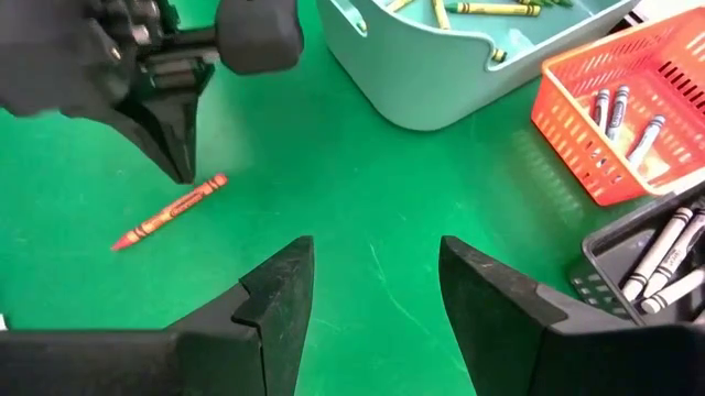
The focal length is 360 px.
Input: Based on the photo, which is farther from the gripper's fingertips: the orange crayon at pixel (206, 188) or the teal bin at pixel (422, 69)?
Output: The orange crayon
Input: Down or up in the picture: which way must the orange crayon at pixel (206, 188) go to end up at the orange bin at pixel (650, 58)?
Output: Up
Input: what side of the orange bin at pixel (650, 58) is the gripper on, horizontally speaking, in this image?
Output: Left
